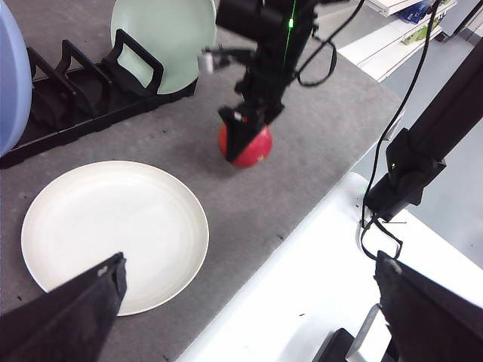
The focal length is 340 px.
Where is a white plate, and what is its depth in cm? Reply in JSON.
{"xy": [104, 209], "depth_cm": 43.3}
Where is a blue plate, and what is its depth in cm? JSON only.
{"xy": [16, 79], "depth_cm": 32.7}
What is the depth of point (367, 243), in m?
0.555
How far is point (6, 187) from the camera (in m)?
0.413
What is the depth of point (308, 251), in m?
0.510
